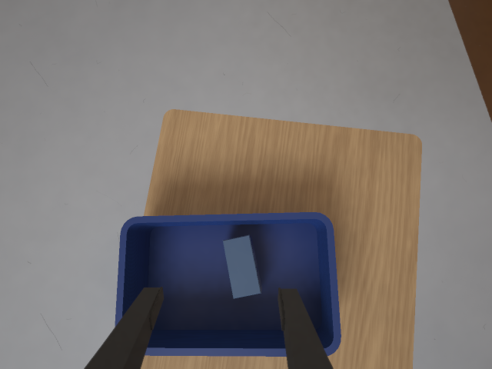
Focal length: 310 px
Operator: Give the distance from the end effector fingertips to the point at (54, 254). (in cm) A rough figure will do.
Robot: roughly 35 cm
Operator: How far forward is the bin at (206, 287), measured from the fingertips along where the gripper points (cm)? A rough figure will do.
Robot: roughly 19 cm
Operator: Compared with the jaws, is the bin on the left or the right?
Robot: left
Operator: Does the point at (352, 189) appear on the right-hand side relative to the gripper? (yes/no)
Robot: yes
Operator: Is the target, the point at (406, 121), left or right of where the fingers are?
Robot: right
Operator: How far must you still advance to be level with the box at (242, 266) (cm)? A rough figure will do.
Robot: roughly 17 cm
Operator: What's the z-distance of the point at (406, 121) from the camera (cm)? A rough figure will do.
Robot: roughly 39 cm
